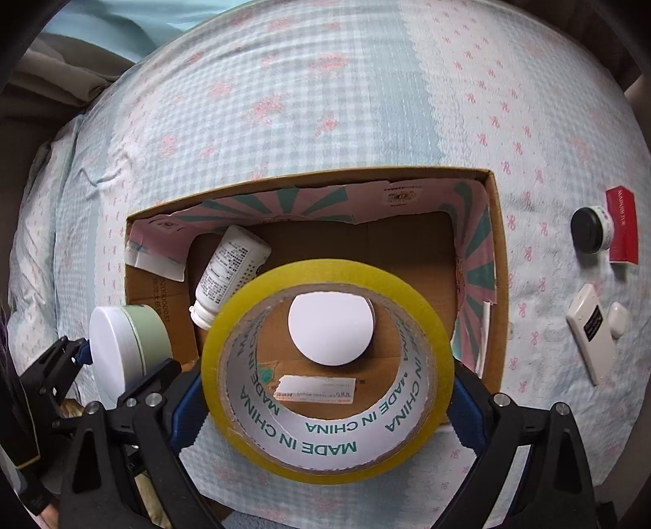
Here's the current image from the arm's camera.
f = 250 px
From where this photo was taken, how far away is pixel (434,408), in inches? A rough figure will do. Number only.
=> 3
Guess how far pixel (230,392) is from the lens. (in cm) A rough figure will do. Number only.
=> 8
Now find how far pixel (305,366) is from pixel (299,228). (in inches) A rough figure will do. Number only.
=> 5
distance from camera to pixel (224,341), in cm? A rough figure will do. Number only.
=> 8
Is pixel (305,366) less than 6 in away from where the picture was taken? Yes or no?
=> No
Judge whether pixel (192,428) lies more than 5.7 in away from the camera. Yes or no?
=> No
